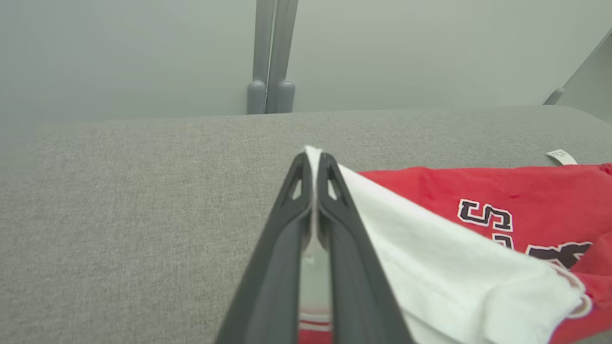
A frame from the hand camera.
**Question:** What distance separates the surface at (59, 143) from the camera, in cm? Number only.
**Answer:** 27.0

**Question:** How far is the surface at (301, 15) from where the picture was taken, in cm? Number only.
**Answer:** 54.2

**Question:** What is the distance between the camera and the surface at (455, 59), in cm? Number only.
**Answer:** 72.9

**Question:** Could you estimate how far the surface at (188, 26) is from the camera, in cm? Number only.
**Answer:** 50.0

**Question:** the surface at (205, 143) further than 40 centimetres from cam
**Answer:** nope

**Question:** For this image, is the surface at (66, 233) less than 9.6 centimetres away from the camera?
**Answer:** nope

